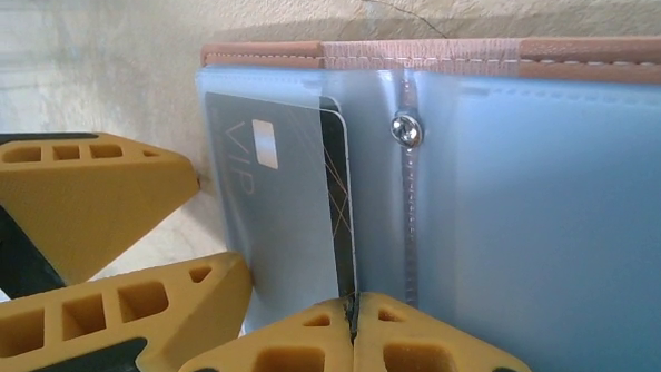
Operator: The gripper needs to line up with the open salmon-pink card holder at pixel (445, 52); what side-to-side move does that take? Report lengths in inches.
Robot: Centering the tool tip on the open salmon-pink card holder at pixel (445, 52) calls for a sideways translation of 0.6 inches to the right.
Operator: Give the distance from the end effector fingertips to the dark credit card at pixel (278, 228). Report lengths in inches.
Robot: The dark credit card at pixel (278, 228) lies roughly 1.3 inches from the fingertips.
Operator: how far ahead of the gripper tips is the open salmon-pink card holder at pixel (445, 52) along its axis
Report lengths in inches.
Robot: The open salmon-pink card holder at pixel (445, 52) lies ahead of the gripper tips, along the gripper axis, by 0.4 inches.
